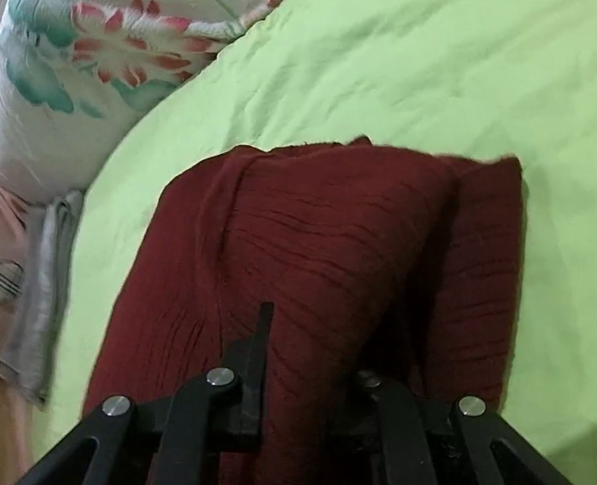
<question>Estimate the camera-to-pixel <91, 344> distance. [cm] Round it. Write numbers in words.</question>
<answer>Forty-one centimetres.</answer>
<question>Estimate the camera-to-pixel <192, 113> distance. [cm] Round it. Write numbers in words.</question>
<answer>Forty-one centimetres.</answer>
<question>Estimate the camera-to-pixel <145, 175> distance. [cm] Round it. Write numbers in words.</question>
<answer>Forty-five centimetres.</answer>
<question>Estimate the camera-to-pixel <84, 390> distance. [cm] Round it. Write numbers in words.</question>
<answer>Thirty-eight centimetres.</answer>
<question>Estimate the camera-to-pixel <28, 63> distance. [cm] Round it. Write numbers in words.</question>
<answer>Thirty-eight centimetres.</answer>
